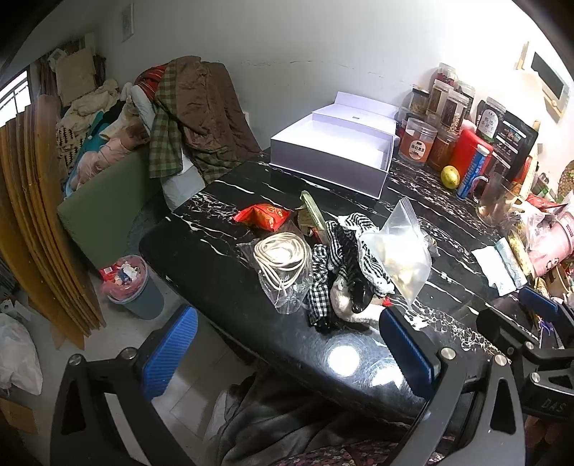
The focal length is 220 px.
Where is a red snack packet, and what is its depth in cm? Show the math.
Position in the image: (268, 217)
Opposite edges: (258, 226), (265, 203)
Apparent span = sqrt((265 - 258)^2 + (226 - 203)^2) = 24 px
Real span: about 3.3 cm
Depth = focal length * real span / apparent span = 220 * 3.3 / 24 = 30.2 cm
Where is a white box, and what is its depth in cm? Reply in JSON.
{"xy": [343, 144], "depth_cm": 50.3}
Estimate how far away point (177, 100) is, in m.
0.60
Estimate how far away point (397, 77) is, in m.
0.50
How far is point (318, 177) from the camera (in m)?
0.40
